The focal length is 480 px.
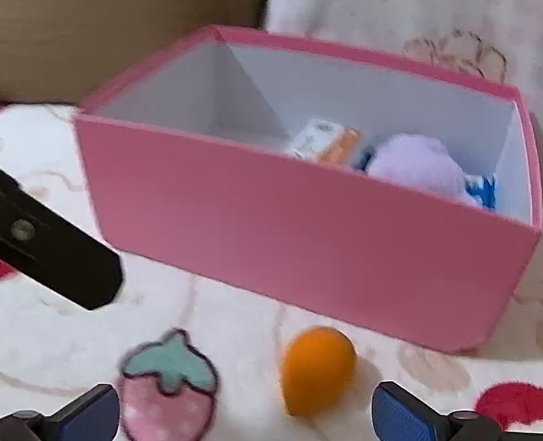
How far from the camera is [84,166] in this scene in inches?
12.15

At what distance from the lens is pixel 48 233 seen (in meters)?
0.123

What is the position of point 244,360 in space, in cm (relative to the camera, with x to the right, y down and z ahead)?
(-1.6, 8.3, 27.8)

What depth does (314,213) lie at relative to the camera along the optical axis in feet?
0.853

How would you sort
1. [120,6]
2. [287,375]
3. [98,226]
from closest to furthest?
[287,375] → [98,226] → [120,6]

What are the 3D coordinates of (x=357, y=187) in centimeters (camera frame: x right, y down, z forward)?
(4.3, -1.7, 23.9)

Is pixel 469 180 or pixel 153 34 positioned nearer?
pixel 469 180

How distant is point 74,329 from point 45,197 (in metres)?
0.163

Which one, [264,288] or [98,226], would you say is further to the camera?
[98,226]

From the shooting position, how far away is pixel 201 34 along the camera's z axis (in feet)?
1.357

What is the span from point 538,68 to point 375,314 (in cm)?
26.4

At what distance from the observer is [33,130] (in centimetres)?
49.4

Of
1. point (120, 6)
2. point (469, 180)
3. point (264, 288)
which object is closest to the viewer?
point (264, 288)

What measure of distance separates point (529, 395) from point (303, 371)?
146mm

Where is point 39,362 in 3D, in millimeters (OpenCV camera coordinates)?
(-146, 87, 268)

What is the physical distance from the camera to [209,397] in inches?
10.11

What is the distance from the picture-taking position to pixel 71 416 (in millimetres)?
96

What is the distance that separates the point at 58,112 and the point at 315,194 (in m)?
0.404

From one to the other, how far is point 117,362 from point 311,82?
0.294 metres

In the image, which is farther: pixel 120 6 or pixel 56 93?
pixel 56 93

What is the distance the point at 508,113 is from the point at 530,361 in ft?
0.686

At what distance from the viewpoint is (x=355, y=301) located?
0.288 metres

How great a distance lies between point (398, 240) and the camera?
9.79 inches
